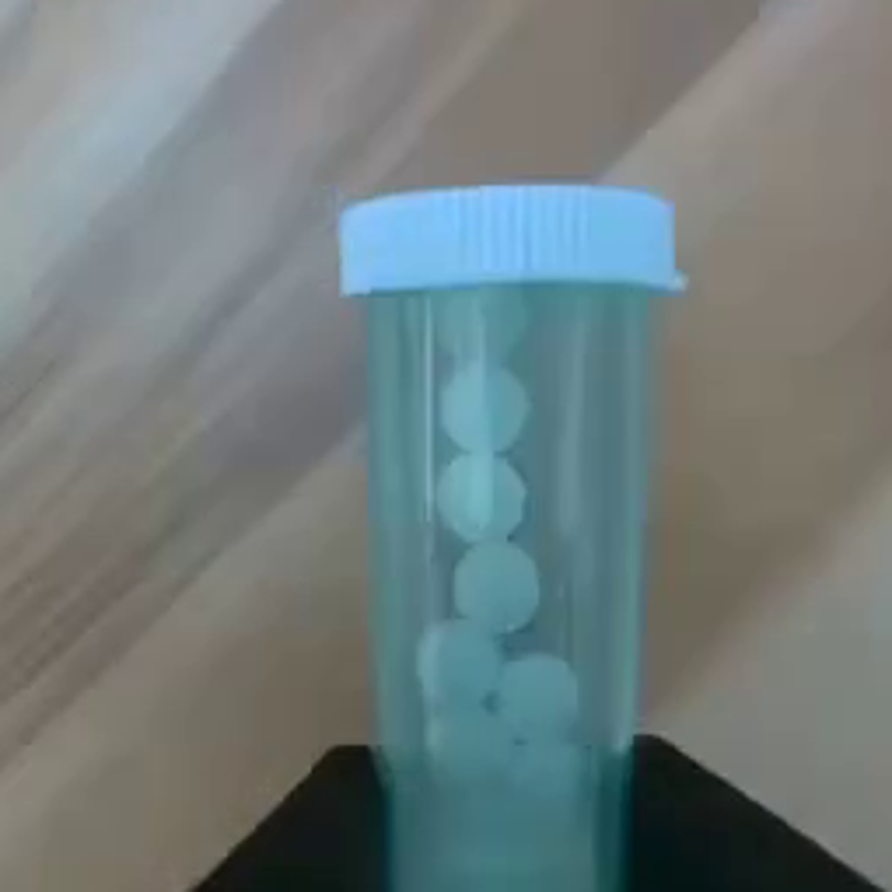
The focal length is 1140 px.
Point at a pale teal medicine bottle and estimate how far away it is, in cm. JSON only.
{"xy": [512, 278], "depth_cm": 8.8}
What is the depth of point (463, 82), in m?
0.112
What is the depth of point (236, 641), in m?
0.119
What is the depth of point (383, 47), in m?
0.112
